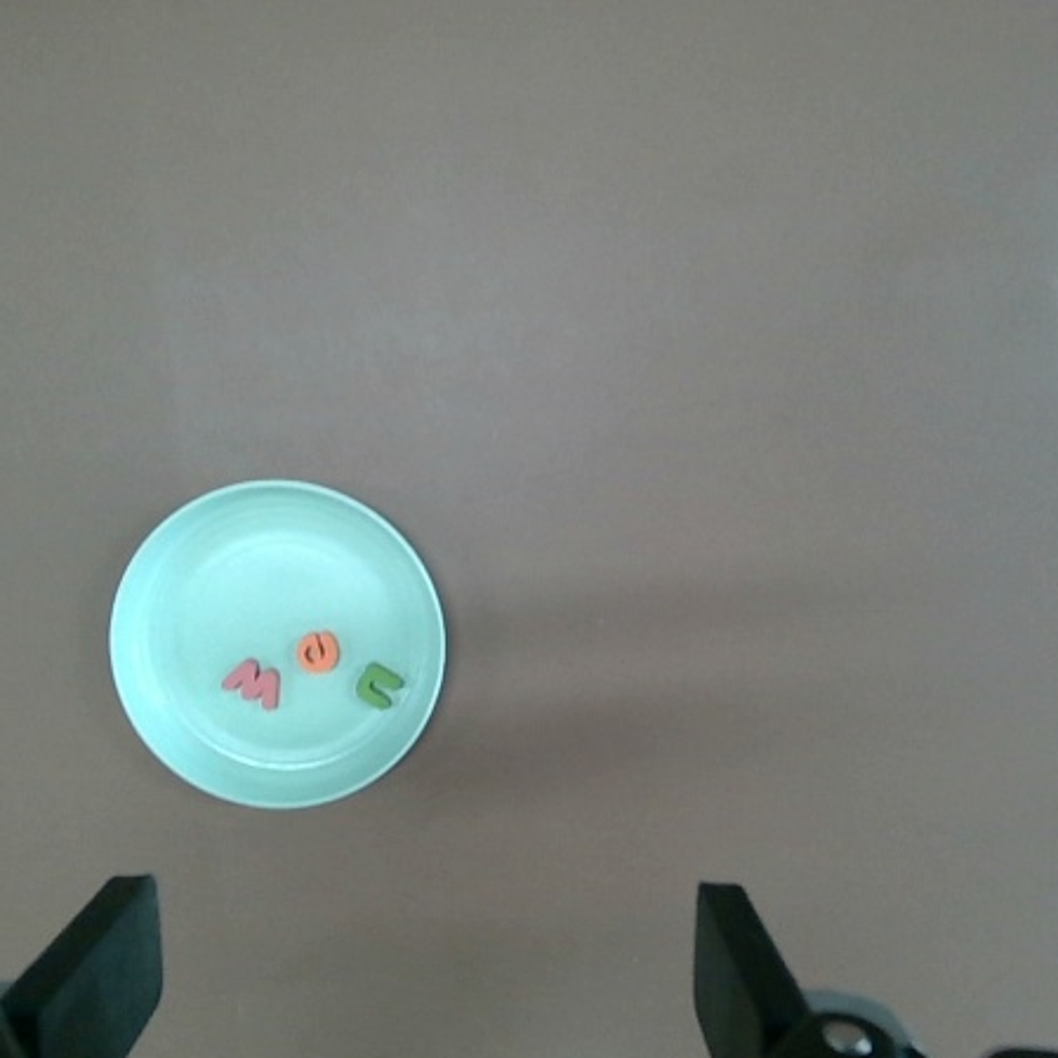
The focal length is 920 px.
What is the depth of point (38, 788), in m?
0.573
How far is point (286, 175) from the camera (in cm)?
53.4
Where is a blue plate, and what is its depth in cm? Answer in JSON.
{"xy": [279, 642], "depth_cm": 56.4}
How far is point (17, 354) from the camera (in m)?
0.542
